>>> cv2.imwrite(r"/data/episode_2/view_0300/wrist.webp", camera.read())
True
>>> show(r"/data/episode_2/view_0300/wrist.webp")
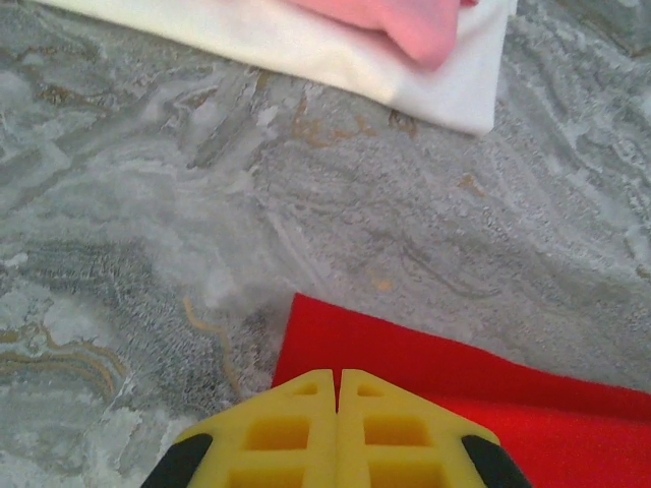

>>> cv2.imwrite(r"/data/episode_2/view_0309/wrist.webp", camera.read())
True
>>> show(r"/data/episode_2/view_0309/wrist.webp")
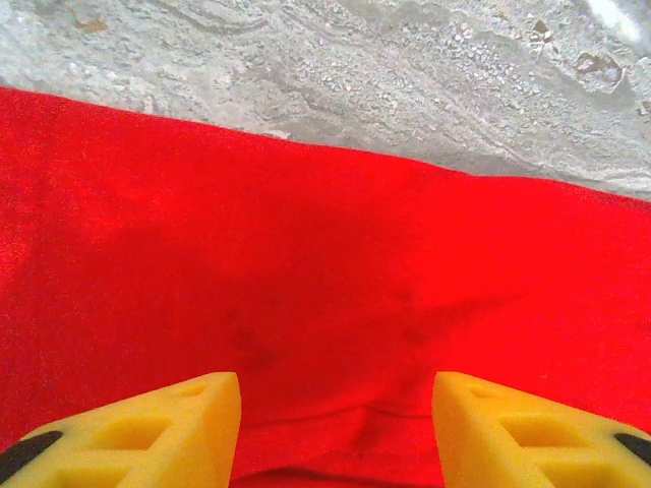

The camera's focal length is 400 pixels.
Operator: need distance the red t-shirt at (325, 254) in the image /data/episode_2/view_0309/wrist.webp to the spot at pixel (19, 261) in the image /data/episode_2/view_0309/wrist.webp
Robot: 91 mm
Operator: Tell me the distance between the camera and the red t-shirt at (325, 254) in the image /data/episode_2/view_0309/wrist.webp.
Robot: 130 mm
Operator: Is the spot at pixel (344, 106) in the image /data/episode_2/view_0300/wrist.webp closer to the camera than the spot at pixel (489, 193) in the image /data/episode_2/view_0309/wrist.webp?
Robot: no
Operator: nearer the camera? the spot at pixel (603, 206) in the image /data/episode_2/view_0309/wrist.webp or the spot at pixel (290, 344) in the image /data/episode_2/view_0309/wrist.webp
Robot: the spot at pixel (290, 344) in the image /data/episode_2/view_0309/wrist.webp
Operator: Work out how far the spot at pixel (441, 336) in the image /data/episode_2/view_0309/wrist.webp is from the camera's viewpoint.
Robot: 136 mm
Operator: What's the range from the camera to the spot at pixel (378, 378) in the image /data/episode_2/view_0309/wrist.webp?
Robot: 130 mm
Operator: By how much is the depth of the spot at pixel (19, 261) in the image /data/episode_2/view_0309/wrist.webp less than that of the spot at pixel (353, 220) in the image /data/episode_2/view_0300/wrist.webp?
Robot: 53 mm
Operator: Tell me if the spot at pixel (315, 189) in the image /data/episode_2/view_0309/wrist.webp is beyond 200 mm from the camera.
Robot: no
